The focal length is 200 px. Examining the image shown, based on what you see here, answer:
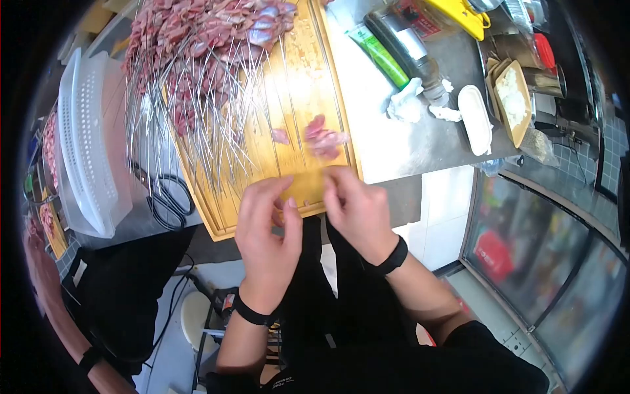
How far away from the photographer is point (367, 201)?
0.762ft

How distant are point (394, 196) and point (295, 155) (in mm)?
1051

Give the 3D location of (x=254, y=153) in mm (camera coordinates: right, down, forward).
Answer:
(-103, -68, 267)

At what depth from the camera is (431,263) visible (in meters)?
1.602

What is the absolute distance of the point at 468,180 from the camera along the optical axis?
1.353 metres

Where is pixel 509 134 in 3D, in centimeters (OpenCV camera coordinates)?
(39.4, -14.5, 28.1)

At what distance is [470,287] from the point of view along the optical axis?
1.433 meters

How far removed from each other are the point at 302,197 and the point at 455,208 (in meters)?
1.565

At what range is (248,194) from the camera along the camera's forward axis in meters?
0.200

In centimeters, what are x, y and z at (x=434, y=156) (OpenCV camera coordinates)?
(20.4, -8.6, 33.8)

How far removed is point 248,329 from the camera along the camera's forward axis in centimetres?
20.8

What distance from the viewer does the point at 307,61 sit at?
0.229m

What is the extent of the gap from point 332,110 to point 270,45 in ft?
0.417

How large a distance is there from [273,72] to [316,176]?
16.4 centimetres

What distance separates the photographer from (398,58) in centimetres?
23.5

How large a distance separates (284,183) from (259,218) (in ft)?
0.159

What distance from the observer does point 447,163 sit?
1.140 feet

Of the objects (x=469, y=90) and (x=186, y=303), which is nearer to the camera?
(x=469, y=90)

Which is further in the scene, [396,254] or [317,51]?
[396,254]

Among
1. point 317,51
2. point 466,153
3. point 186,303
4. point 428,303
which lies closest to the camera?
point 317,51

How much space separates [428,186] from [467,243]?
0.834 meters

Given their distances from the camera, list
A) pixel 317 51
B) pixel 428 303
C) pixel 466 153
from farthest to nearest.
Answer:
pixel 466 153, pixel 428 303, pixel 317 51
